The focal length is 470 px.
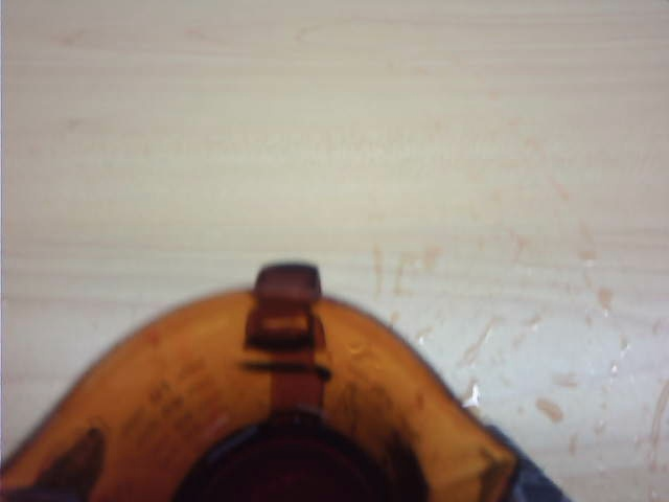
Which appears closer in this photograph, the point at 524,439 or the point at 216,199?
the point at 524,439

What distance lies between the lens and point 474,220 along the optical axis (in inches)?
6.72

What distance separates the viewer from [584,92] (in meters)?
0.221

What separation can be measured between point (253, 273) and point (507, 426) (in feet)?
0.287

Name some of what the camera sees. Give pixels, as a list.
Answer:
- cup [157, 397]
- dark grenadine [294, 465]

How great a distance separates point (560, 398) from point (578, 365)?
0.041 ft

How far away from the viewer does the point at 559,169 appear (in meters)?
0.187

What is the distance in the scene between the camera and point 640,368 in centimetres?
13.4

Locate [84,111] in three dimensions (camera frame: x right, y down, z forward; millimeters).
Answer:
(-115, -62, 214)

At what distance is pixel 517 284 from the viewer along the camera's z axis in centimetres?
15.2

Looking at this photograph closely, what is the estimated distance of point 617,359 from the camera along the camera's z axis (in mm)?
136

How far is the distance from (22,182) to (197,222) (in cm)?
7.4

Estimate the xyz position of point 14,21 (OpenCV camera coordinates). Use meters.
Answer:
(-0.187, -0.131, 0.270)

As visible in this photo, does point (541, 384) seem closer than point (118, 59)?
Yes

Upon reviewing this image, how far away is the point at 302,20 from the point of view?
269 mm

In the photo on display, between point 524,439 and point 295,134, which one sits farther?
point 295,134

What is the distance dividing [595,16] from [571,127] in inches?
4.45

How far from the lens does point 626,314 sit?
0.145 m
